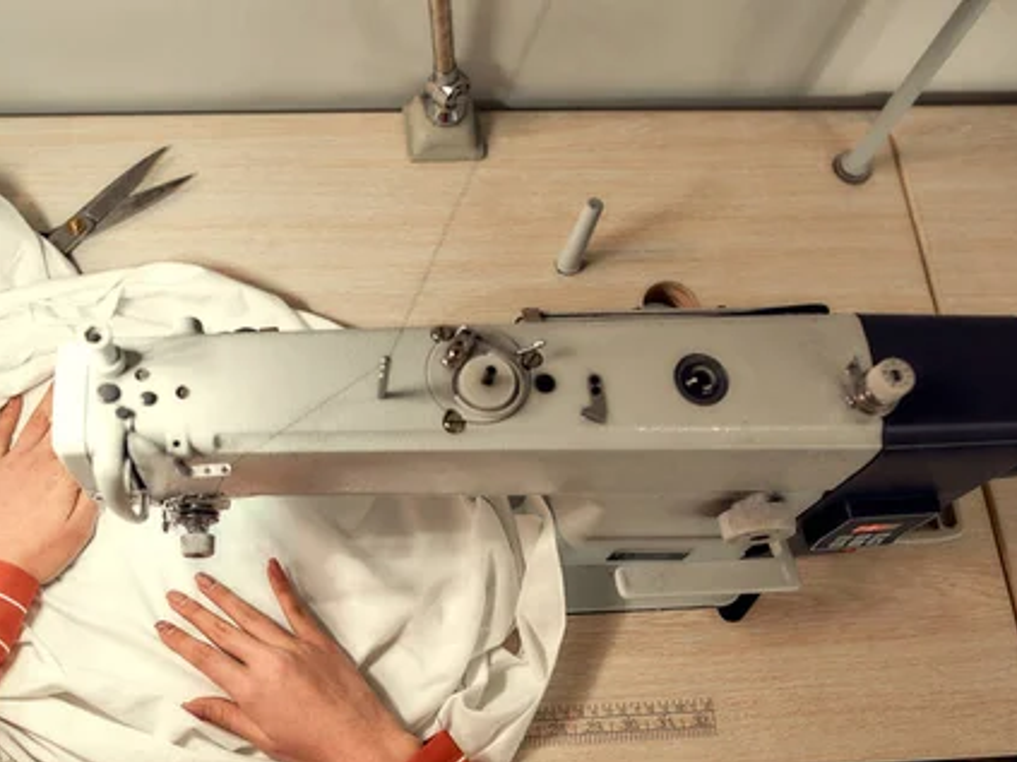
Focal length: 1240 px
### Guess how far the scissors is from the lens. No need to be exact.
89 cm.

